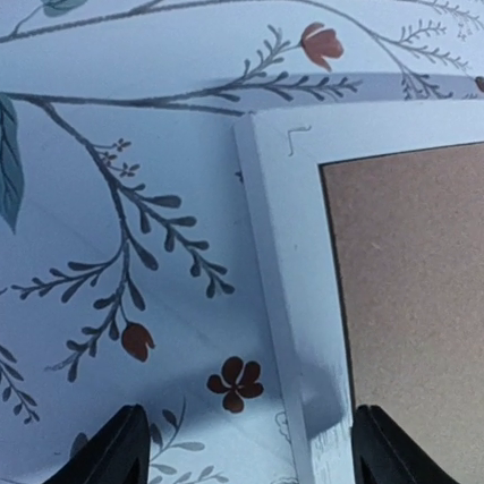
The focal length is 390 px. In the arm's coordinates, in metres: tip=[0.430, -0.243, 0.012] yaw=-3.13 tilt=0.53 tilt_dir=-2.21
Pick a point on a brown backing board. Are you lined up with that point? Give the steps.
Brown backing board: pixel (475, 249)
Going straight down, the gripper lands at: (237, 407)
Error right in the image ≈ 0.086 m
Error up in the image ≈ 0.044 m
Image right, in the arm's axes = (cos(yaw), sin(yaw)) = (cos(-3.13), sin(-3.13)) = (-1.000, -0.012)
Image up, in the arm's axes = (-sin(yaw), cos(yaw)) = (0.012, -1.000)
Move = error right * image right + error up * image up = 0.086 * (-1.000, -0.012) + 0.044 * (0.012, -1.000) = (-0.085, -0.045) m
Target = tip + move = (0.430, -0.243) + (-0.085, -0.045) = (0.345, -0.288) m
Length of the move = sqrt((-0.085)^2 + (-0.045)^2) = 0.096 m
Lined up (within 0.02 m)? 0.096 >= 0.02, so no
